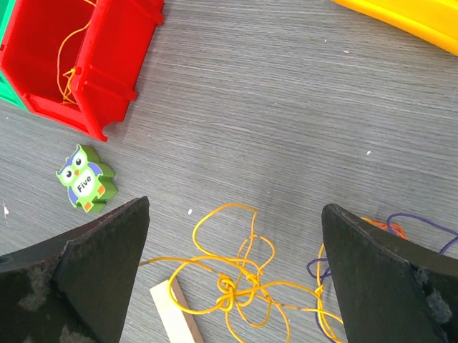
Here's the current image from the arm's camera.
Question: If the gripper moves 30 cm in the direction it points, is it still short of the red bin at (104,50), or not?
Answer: No

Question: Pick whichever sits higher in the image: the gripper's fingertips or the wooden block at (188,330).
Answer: The gripper's fingertips

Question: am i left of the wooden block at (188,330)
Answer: No

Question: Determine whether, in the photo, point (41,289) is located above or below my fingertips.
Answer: Below

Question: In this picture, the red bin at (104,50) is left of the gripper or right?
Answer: Left

